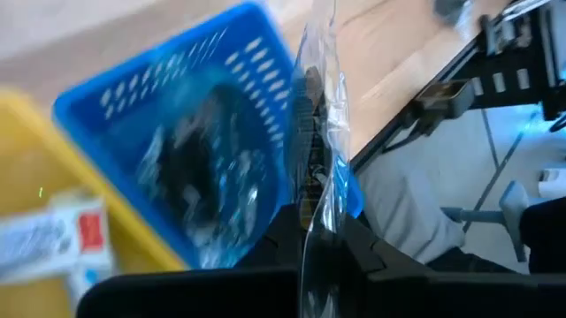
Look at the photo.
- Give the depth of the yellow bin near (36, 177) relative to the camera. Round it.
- approx. 15 cm
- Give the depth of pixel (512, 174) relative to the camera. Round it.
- approx. 267 cm
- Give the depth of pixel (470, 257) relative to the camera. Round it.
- approx. 71 cm
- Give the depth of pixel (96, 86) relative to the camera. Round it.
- approx. 11 cm
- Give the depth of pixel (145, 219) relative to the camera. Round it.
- approx. 13 cm
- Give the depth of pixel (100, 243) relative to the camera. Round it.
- approx. 14 cm
